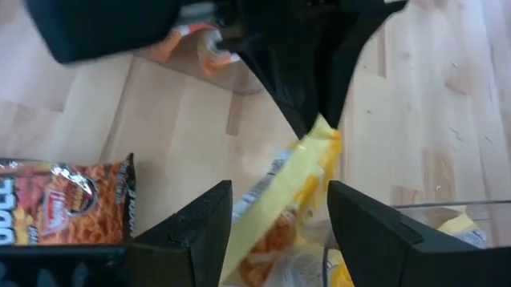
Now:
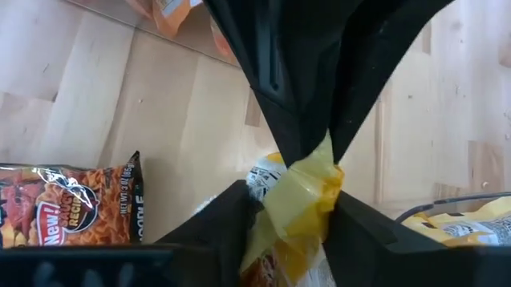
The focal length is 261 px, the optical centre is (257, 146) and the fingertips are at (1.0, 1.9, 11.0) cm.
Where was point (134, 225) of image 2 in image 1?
[126, 215]
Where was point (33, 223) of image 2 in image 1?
[40, 207]
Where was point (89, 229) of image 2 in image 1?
[89, 214]
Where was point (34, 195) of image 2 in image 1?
[43, 184]
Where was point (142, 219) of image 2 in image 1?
[133, 211]
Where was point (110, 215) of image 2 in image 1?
[107, 203]
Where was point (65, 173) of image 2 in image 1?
[71, 167]
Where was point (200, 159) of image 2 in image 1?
[187, 162]
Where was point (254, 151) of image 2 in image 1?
[233, 156]
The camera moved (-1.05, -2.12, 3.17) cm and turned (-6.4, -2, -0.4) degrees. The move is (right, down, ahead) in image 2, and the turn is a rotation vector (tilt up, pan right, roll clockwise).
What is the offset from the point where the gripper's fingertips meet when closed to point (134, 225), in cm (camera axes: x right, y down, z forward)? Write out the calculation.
In image 1: (126, 215)
Lens distortion: small
Corrected for the turn = (126, 215) rotated by (6.4, 2, 0.4) degrees = (140, 183)
Disparity in y = 183 - 225 = -42 px
Pixels from centre = 183 - 146 = 37 px
Depth = (focal length * move down - pixels from centre * move ahead) / disparity = (261 * (-2.12) - 37 * 3.17) / (-42) = (-553.32 - 117.29) / (-42) = -670.61 / (-42) = 16.0 cm
Right of the camera = (x - centre x) * depth / focal length = (134 - 257) * 16.0 / 261 = -7.5 cm
Down from the camera = (y - centre y) * depth / focal length = (225 - 146) * 16.0 / 261 = 4.8 cm
Offset = (right, down, depth) - fingertips = (-7.5, 4.8, 16.0) - (1.0, 1.9, 11.0) = (-8.5, 2.9, 5.0) cm
Between the fingers? no
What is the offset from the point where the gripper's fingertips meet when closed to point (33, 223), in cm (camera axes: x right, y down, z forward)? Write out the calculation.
In image 1: (40, 207)
Lens distortion: small
Corrected for the turn = (40, 207) rotated by (6.4, 2, 0.4) degrees = (59, 174)
Disparity in y = 174 - 223 = -49 px
Pixels from centre = 174 - 146 = 28 px
Depth = (focal length * move down - pixels from centre * move ahead) / disparity = (261 * (-2.12) - 28 * 3.17) / (-49) = (-553.32 - 88.76) / (-49) = -642.08 / (-49) = 13.1 cm
Right of the camera: about -11.4 cm
Down from the camera: about 3.9 cm
Offset = (right, down, depth) - fingertips = (-11.4, 3.9, 13.1) - (1.0, 1.9, 11.0) = (-12.4, 2.0, 2.1) cm
Between the fingers? no
